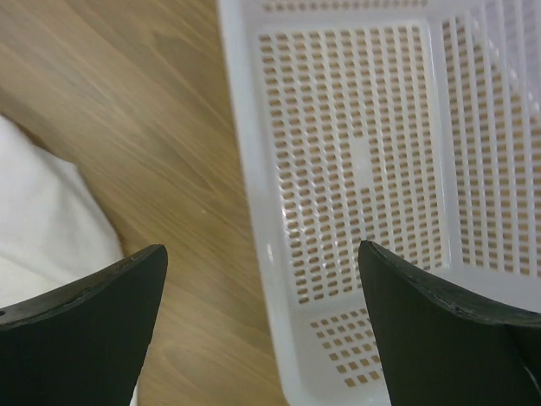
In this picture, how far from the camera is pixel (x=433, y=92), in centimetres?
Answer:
35.3cm
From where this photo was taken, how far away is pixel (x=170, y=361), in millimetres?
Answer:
315mm
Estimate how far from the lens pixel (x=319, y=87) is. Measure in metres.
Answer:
0.332m
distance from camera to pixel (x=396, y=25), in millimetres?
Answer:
333mm
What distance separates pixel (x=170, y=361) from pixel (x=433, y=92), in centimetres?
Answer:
37.3cm
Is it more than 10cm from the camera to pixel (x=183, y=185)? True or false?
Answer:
True
